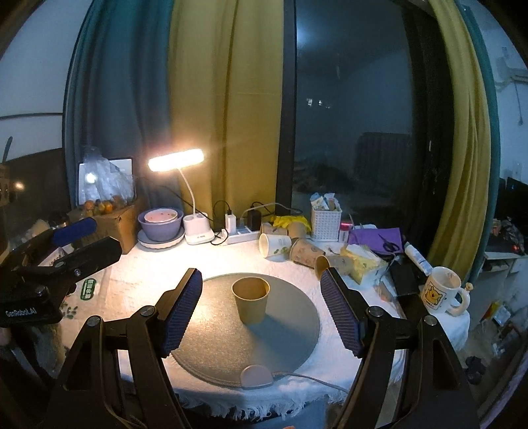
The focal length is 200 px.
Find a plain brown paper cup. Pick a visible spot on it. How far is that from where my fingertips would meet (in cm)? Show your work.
Where the fingertips would meet: at (262, 272), depth ~ 12.9 cm
Plain brown paper cup: at (250, 291), depth ~ 39.1 cm
Forward = object depth - fingertip depth = 39.1 - 12.9 = 26.2 cm
Right of the fingertips ~ -2.3 cm
Down from the fingertips ~ 11.5 cm
Straight-line distance = sqrt(forward**2 + right**2 + down**2) = sqrt(26.2**2 + (-2.3)**2 + 11.5**2) = 28.7 cm
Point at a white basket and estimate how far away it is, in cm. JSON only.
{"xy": [325, 222], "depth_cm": 68.2}
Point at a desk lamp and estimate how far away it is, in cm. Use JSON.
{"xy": [197, 227], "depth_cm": 70.3}
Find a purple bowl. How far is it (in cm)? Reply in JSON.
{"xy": [162, 231], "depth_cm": 61.5}
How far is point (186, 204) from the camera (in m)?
0.712
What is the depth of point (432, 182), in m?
0.804
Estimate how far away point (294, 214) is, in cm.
81.9
